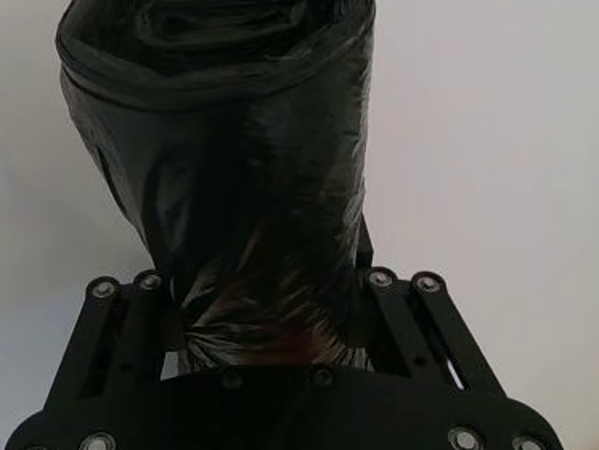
**Question:** Would the spot at [50, 190] be farther from the viewpoint than the spot at [391, 241]? (Y/N)
**Answer:** N

**Question:** Which has the larger depth value, the spot at [16, 449] or the spot at [71, 278]?
**Answer:** spot at [71, 278]

**Question:** distance camera the spot at [484, 187]
Give it in centimeters. Round it. Just the number.
**Answer:** 31

**Question:** How far away does the spot at [586, 282] sit from the point where this was shot? Give it in centimeters. Round it. Just the number.
**Answer:** 45

**Question:** How far into the scene is the spot at [574, 76], counting from the camera? Give it in centimeters. Round it. Just the number.
**Answer:** 32

**Question:** For the log: distance between the spot at [50, 190] and the spot at [16, 449]? Give it in centimeters. Round it. Just the number.
**Answer:** 8

